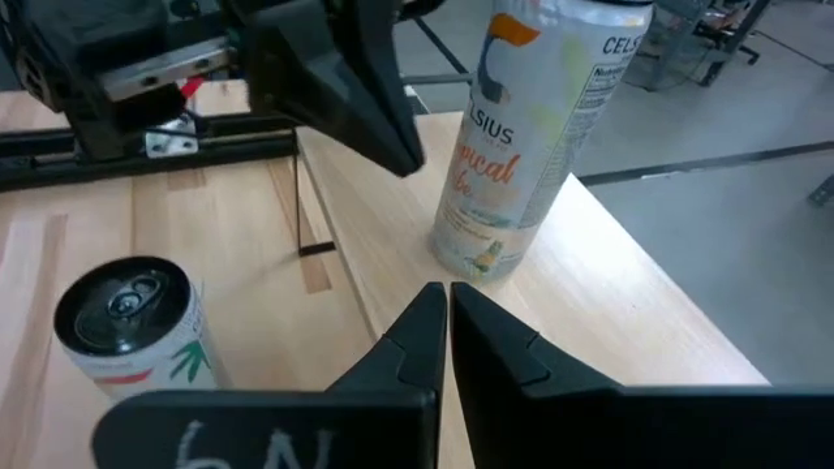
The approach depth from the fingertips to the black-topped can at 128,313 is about 7 cm.
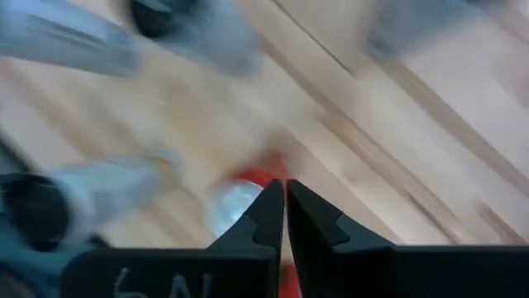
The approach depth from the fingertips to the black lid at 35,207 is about 6 cm.
